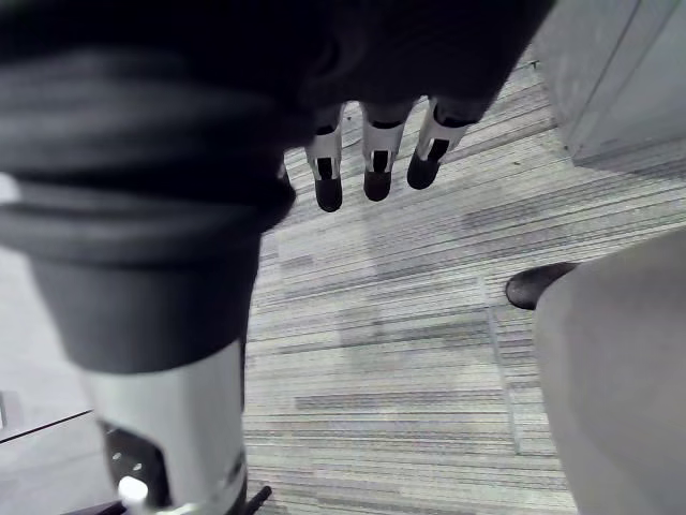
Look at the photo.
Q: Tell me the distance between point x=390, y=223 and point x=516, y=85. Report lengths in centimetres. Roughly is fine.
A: Estimated: 31 cm.
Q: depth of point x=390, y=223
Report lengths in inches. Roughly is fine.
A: Close to 25 in.
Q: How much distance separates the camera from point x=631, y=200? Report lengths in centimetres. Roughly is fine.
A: It's roughly 47 cm from the lens.
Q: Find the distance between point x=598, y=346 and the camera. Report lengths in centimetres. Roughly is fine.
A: It's about 16 cm away.
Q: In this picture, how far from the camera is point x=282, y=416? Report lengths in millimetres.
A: 778 mm.
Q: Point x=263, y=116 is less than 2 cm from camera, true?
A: no
